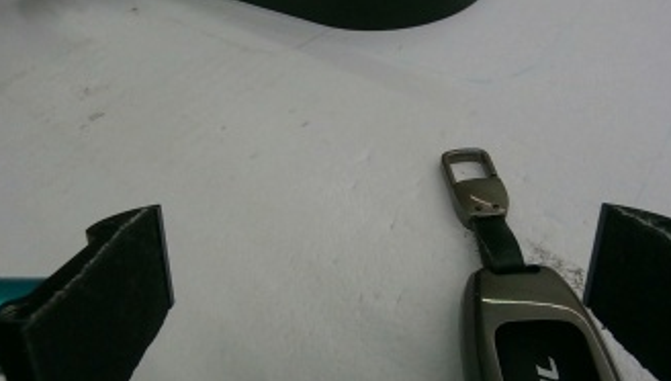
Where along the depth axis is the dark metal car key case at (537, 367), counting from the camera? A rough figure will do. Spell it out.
thirteen centimetres
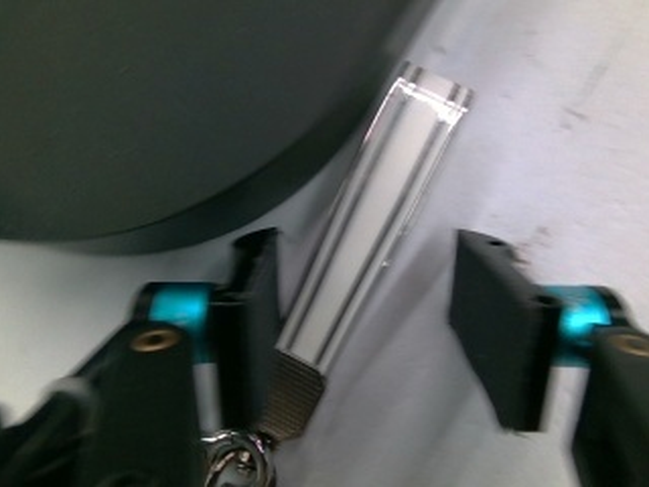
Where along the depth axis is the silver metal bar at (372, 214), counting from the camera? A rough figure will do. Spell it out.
eleven centimetres
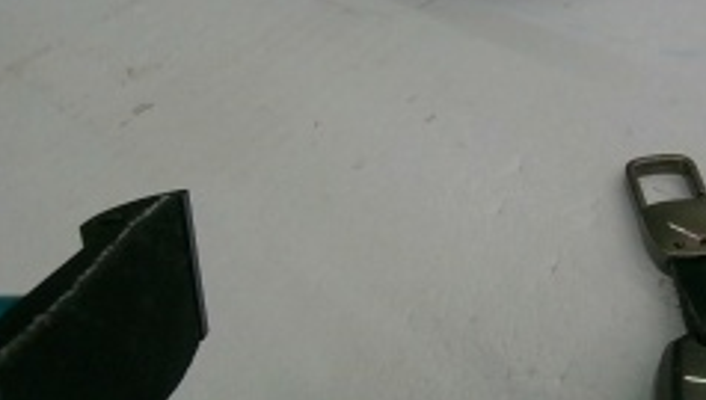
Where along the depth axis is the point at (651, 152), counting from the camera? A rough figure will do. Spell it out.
twenty centimetres
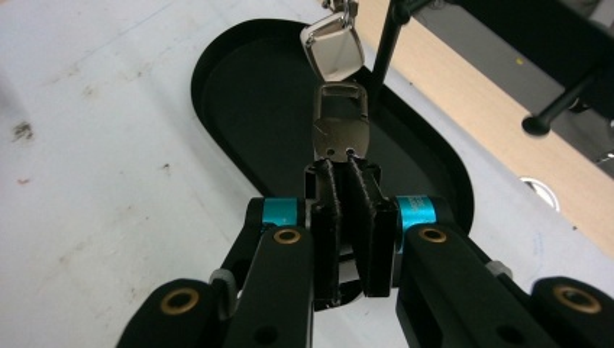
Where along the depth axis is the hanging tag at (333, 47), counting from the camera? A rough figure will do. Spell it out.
twenty-three centimetres
